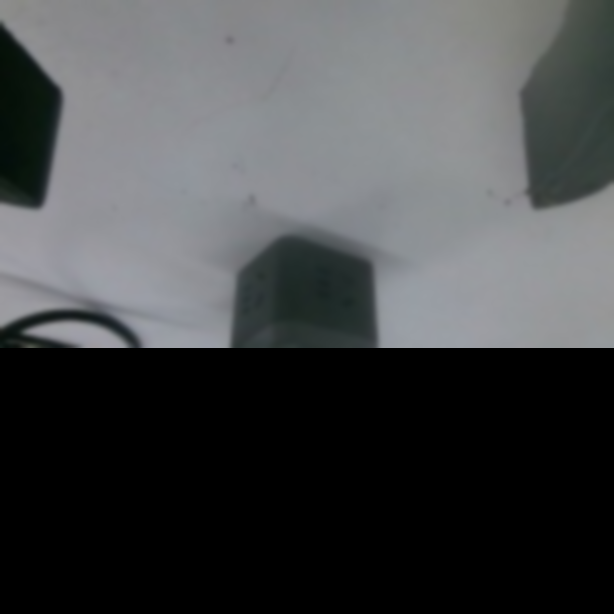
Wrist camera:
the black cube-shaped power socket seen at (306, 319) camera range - 9.8 inches
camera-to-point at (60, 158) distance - 9.1 inches
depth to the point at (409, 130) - 8.4 inches
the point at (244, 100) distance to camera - 8.0 inches
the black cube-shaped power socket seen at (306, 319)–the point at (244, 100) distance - 4.1 inches
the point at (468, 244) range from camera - 10.9 inches
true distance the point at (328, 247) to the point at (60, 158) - 5.1 inches
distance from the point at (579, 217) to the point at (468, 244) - 2.2 inches
